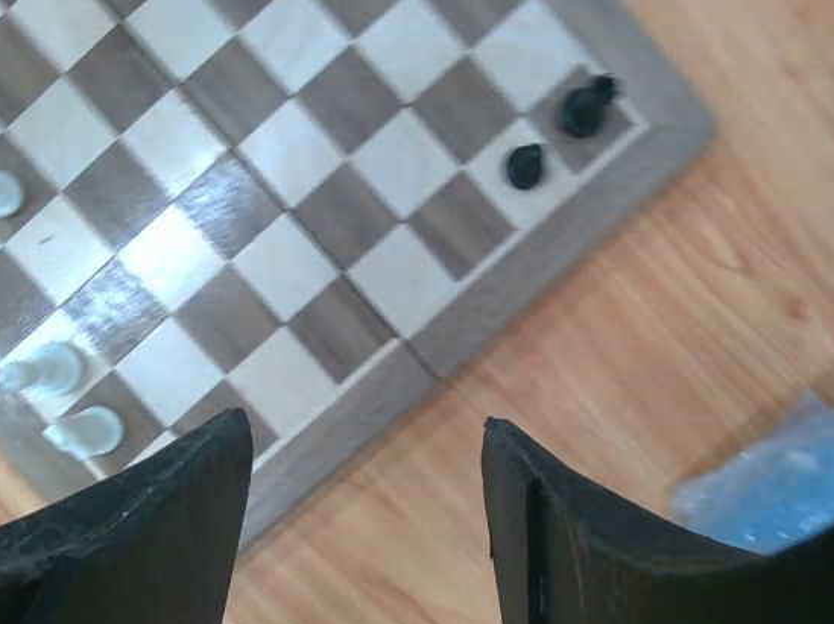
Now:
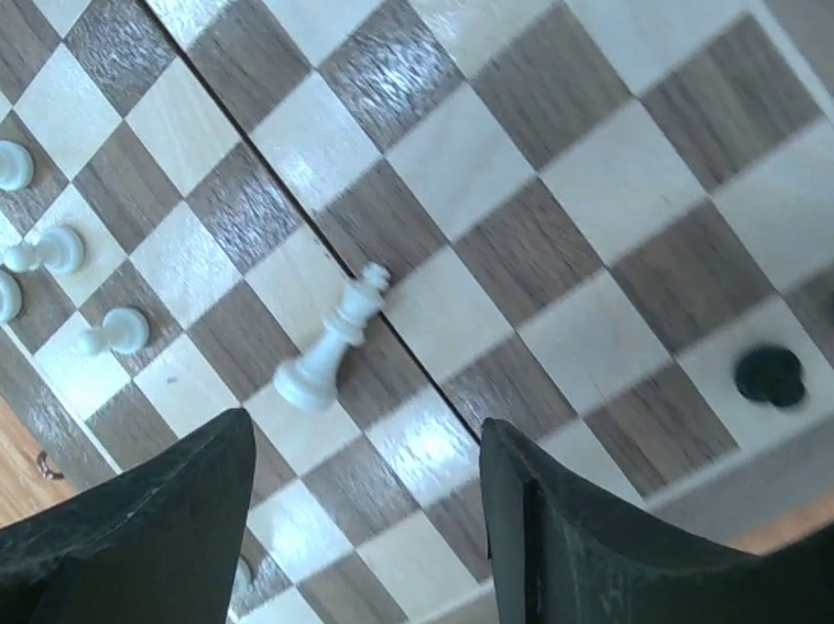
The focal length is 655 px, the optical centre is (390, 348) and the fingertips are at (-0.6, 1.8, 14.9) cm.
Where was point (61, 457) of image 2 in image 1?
out of view
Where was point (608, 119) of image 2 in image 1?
[397, 2]
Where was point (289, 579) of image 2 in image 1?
[162, 423]
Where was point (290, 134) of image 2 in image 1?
[160, 18]
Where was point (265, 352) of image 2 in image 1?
[138, 202]
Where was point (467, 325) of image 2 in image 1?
[308, 160]
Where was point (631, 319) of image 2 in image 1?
[428, 141]
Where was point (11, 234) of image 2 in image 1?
out of view
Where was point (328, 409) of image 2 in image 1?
[196, 246]
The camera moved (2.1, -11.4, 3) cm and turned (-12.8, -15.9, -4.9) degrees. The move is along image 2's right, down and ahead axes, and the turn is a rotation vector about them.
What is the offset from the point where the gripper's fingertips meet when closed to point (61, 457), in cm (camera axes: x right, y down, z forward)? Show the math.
Same point in image 1: out of view, so can't triangulate
Depth ≈ 24.5 cm
Right of the camera = (x − centre x) × depth / focal length = (61 − 390) × 24.5 / 655 = -12.3 cm
Down from the camera = (y − centre y) × depth / focal length = (457 − 348) × 24.5 / 655 = 4.1 cm
Offset = (right, down, depth) − fingertips = (-12.3, 4.1, 24.5) − (-0.6, 1.8, 14.9) = (-11.7, 2.3, 9.6) cm
Is that point where the fingertips would close? no
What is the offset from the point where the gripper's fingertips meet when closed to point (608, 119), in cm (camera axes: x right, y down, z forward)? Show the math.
Same point in image 1: (397, 2)
Lens distortion: small
Without the rotation = (397, 2) rotated by (12.8, 15.9, 4.9) degrees = (647, -231)
Shift in y = -231 − 119 = -350 px
Pixels from centre = -231 − 348 = -579 px
Depth = (focal length × move down − pixels from centre × move ahead) / shift = (655 × (-11.4) − (-579) × 3) / (-350) = (-7467 − (-1737)) / (-350) = -5730 / (-350) = 16.4 cm
Right of the camera = (x − centre x) × depth / focal length = (608 − 390) × 16.4 / 655 = 5.5 cm
Down from the camera = (y − centre y) × depth / focal length = (119 − 348) × 16.4 / 655 = -5.7 cm
Offset = (right, down, depth) − fingertips = (5.5, -5.7, 16.4) − (-0.6, 1.8, 14.9) = (6.1, -7.5, 1.5) cm
Is that point where the fingertips would close? no
